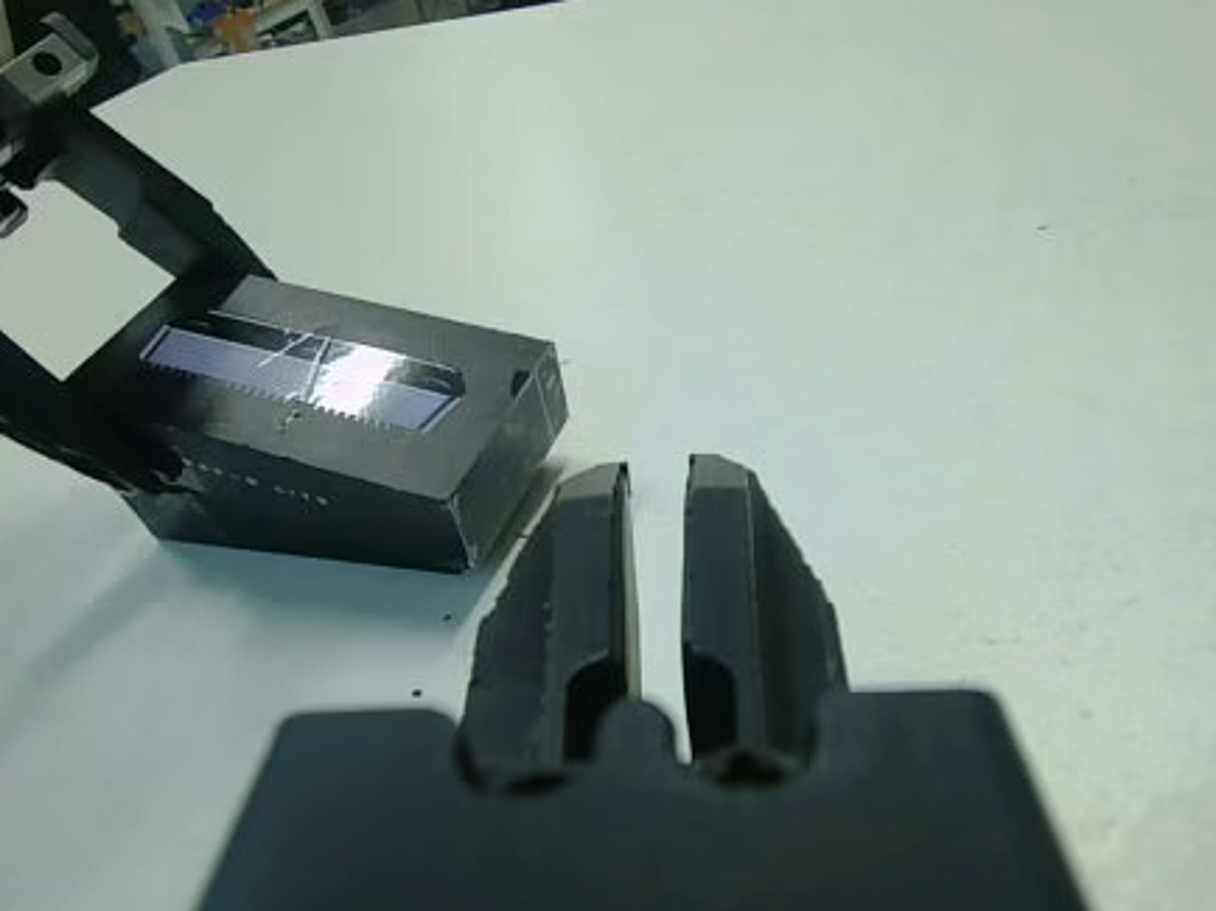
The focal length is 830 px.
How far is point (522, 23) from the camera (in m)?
0.639
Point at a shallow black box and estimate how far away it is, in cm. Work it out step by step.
Position in the image: (340, 427)
Edges: (86, 393), (551, 448)
Apparent size = √((551 − 86)² + (448 − 393)²) = 468 px
True size ≈ 11.9 cm
Depth = focal length × true size / apparent size = 830 × 11.9 / 468 = 21.1 cm
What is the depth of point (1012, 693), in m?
0.150
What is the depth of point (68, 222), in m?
0.515
